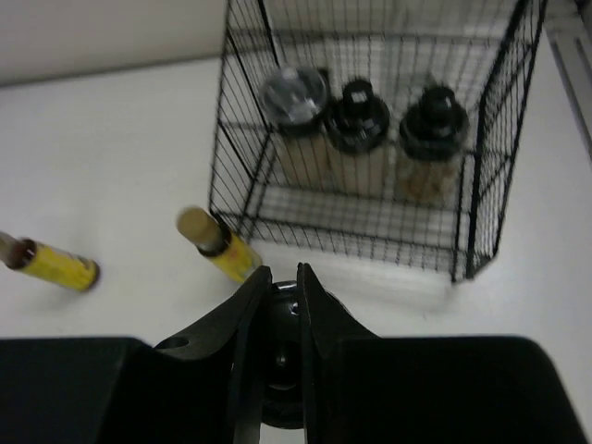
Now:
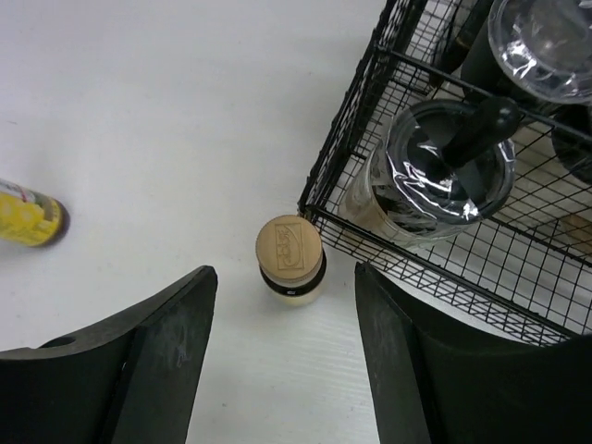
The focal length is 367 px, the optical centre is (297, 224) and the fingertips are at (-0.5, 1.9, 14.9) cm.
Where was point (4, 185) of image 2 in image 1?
[58, 250]
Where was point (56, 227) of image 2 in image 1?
[93, 274]
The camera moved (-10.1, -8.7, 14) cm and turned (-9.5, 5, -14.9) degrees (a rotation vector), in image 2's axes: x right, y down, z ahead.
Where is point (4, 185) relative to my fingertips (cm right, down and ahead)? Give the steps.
Match in image 1: (58, 250)
Lens distortion: small
Without the rotation = (58, 250) rotated by (9.5, -5, 14.9) degrees = (15, 117)
Parallax in y = 117 − 185 = -68 px
Pixels from centre = 117 − 224 = -107 px
Depth = (focal length × move down − pixels from centre × move ahead) ÷ parallax = (367 × (-8.7) − (-107) × 14) ÷ (-68) = (-3192.9 − (-1498)) ÷ (-68) = -1694.9 ÷ (-68) = 24.9 cm
Right of the camera ≈ -20.2 cm
Down from the camera ≈ -2.7 cm
Offset = (right, down, depth) − fingertips = (-20.2, -2.7, 24.9) − (-0.5, 1.9, 14.9) = (-19.7, -4.6, 10.0) cm
Between the fingers? no
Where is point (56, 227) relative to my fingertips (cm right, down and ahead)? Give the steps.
Match in image 1: (93, 274)
Lens distortion: small
Without the rotation = (93, 274) rotated by (9.5, -5, 14.9) degrees = (50, 153)
Parallax in y = 153 − 227 = -74 px
Pixels from centre = 153 − 224 = -71 px
Depth = (focal length × move down − pixels from centre × move ahead) ÷ parallax = (367 × (-8.7) − (-71) × 14) ÷ (-74) = (-3192.9 − (-994)) ÷ (-74) = -2198.9 ÷ (-74) = 29.7 cm
Right of the camera ≈ -19.8 cm
Down from the camera ≈ 0.2 cm
Offset = (right, down, depth) − fingertips = (-19.8, 0.2, 29.7) − (-0.5, 1.9, 14.9) = (-19.3, -1.7, 14.8) cm
Between the fingers? no
